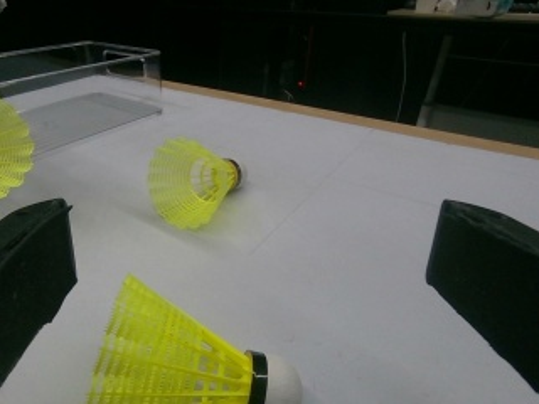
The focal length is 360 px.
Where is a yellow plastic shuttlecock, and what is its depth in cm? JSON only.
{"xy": [194, 175], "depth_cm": 30.4}
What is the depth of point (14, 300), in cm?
6.3
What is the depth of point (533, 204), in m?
0.296
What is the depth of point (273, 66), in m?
1.876
